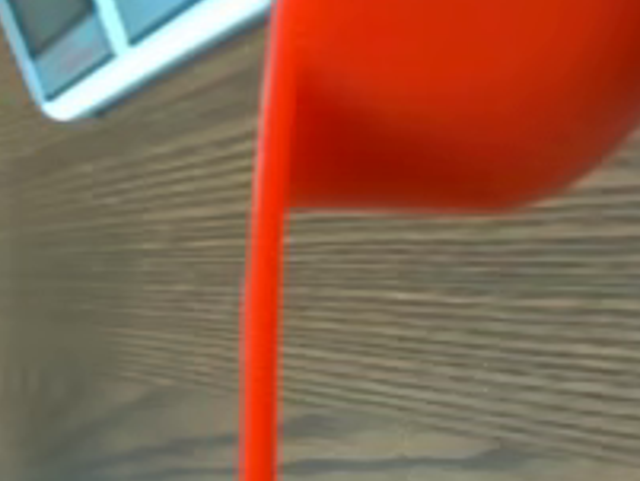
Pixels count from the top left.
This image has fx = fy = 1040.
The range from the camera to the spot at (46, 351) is 45 cm.
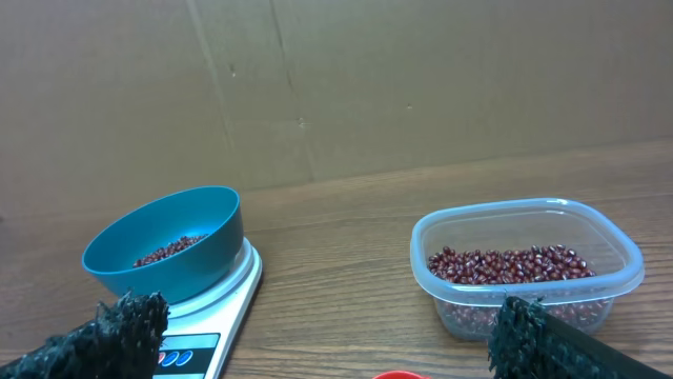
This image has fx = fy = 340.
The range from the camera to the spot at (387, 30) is 53 cm.
